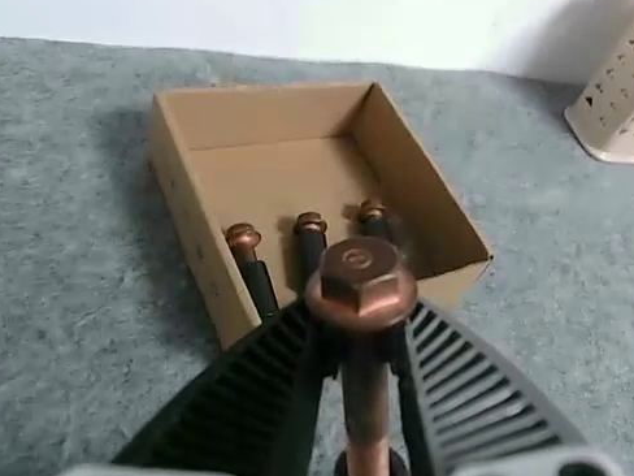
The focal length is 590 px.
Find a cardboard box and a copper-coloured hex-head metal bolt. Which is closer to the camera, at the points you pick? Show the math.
Cardboard box: at (259, 155), depth ≈ 39.1 cm
Copper-coloured hex-head metal bolt: at (363, 288), depth ≈ 10.7 cm
Compare the depths: 10.7 < 39.1
Closer: copper-coloured hex-head metal bolt
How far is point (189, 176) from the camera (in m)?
0.30
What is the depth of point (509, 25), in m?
0.53
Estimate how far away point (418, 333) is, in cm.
10.6
